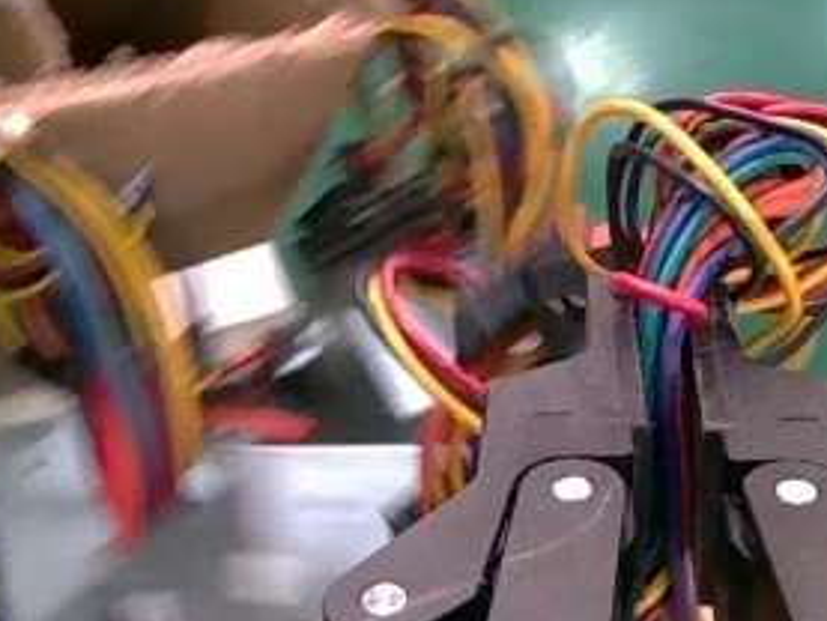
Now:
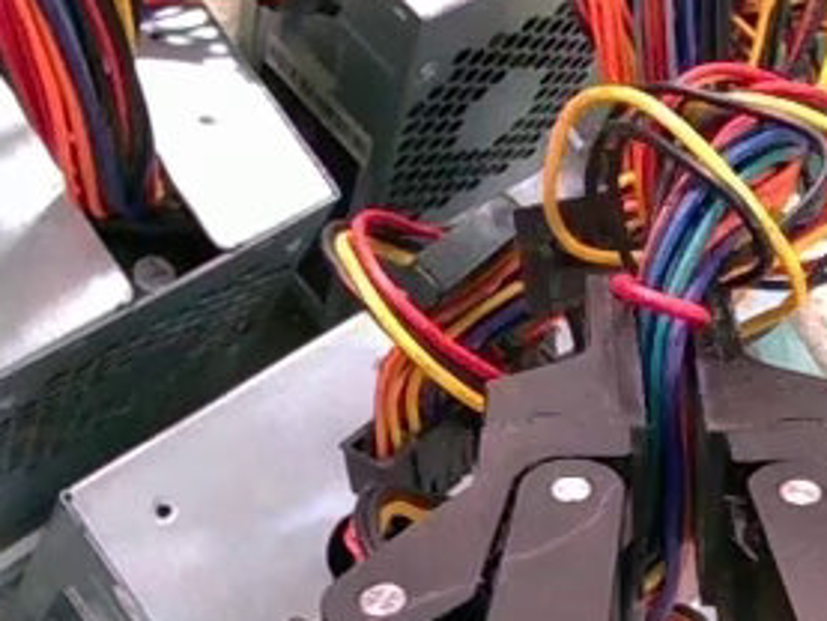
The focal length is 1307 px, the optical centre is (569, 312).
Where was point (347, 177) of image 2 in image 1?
hidden
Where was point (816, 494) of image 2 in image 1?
on the gripper
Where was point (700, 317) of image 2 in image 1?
on the gripper
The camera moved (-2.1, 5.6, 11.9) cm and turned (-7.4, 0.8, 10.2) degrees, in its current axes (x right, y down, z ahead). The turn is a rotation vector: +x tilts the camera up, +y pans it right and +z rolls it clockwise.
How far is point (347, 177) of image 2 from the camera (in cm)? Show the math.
In image 1: hidden, so can't triangulate
Depth by eye ≈ 35.6 cm
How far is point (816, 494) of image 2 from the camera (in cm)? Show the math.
In image 1: it moves with the camera, so can't triangulate
Depth by eye ≈ 11.5 cm
